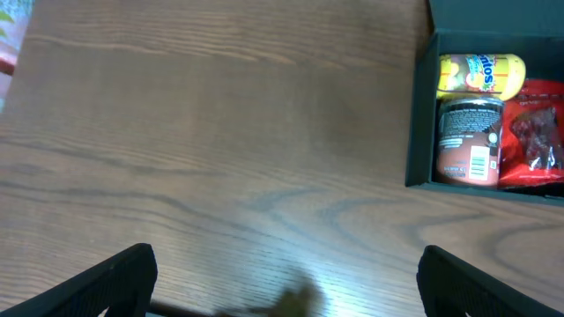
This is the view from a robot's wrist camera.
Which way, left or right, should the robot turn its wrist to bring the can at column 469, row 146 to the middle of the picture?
Right
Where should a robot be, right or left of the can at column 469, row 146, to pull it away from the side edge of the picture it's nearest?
Left
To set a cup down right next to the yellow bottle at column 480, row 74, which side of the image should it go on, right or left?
Right
